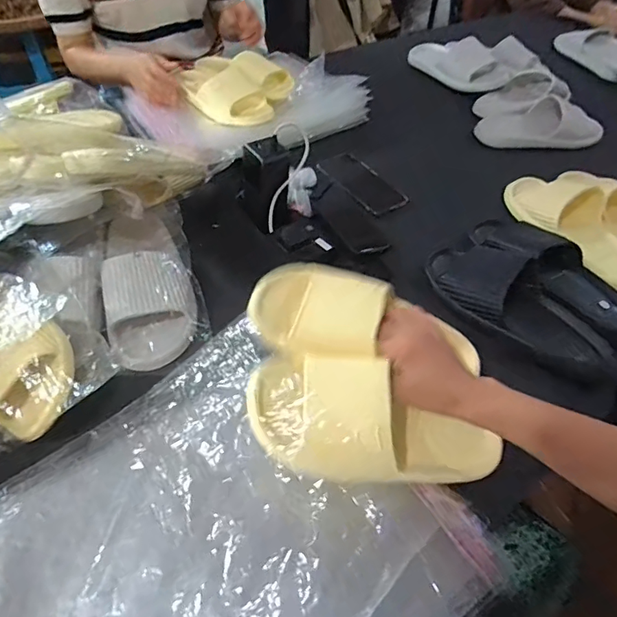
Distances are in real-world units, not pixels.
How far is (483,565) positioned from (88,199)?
0.574 m

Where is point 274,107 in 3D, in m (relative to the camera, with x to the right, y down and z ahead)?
(-0.068, -0.397, 0.917)

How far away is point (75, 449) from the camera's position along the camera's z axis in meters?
0.456

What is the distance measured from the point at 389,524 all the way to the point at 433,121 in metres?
0.931

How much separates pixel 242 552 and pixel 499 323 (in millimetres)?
407

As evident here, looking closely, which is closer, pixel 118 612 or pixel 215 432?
pixel 118 612

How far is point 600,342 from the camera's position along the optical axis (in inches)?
24.05

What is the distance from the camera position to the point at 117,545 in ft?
1.358

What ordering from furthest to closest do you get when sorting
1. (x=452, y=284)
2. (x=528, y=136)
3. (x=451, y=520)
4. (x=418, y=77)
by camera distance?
(x=418, y=77), (x=528, y=136), (x=452, y=284), (x=451, y=520)

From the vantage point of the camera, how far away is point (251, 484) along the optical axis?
44.8 centimetres

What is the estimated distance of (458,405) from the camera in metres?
0.424

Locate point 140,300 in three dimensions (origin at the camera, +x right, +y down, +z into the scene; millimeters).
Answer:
(-200, -10, 551)

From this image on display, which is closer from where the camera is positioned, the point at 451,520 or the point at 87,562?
the point at 87,562

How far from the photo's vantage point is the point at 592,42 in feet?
4.198

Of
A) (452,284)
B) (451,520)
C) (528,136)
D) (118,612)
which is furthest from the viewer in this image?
(528,136)

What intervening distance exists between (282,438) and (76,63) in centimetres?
110.5

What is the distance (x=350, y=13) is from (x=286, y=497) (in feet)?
5.388

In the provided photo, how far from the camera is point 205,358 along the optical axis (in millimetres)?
499

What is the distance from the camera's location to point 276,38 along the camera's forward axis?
1.576 m

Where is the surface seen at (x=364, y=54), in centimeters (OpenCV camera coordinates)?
(15.0, -68.6, 126.1)

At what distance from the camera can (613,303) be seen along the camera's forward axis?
66.0cm

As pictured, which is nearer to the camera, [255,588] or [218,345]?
[255,588]

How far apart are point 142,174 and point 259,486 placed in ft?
1.293
